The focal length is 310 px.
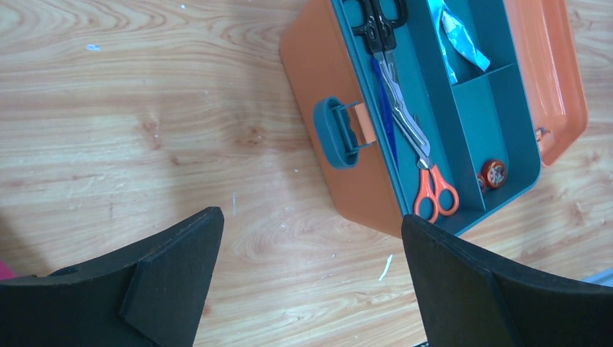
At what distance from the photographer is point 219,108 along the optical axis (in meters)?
0.29

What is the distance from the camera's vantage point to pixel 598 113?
53.2 cm

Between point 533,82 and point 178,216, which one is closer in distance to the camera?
point 178,216

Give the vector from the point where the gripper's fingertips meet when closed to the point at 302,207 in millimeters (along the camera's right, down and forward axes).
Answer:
(-9, 14, 179)

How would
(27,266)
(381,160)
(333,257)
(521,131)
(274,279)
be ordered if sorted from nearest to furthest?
1. (381,160)
2. (27,266)
3. (521,131)
4. (274,279)
5. (333,257)

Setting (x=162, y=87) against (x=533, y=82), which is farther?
(x=533, y=82)

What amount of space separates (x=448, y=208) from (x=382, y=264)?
132mm

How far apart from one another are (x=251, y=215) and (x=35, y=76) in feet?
0.68

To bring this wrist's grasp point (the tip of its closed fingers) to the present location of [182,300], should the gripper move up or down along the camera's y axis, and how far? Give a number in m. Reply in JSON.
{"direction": "down", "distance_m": 0.024}

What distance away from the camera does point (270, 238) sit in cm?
31.6

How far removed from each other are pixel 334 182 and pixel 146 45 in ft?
0.69

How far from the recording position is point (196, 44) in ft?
0.93

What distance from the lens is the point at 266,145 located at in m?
0.31

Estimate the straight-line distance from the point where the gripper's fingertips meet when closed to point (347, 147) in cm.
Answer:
8.2

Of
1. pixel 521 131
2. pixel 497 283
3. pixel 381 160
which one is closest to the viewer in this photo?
pixel 497 283

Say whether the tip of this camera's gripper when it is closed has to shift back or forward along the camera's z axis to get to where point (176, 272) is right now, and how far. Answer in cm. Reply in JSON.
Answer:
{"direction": "back", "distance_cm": 5.0}

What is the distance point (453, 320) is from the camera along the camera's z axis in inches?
3.67

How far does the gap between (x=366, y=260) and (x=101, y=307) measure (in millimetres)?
322

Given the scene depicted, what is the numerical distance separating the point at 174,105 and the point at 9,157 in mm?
126

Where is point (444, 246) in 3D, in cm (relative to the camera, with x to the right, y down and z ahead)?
(4.3, 2.2, 10.0)

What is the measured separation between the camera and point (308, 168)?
329mm

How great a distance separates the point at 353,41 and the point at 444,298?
0.16 metres

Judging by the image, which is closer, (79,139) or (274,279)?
(79,139)

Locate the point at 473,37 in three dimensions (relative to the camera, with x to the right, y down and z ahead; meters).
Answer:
(0.143, -0.123, 0.273)

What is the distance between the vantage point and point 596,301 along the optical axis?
47 mm

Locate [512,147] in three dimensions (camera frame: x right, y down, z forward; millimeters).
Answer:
(187, -27, 287)

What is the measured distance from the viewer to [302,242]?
0.33 metres
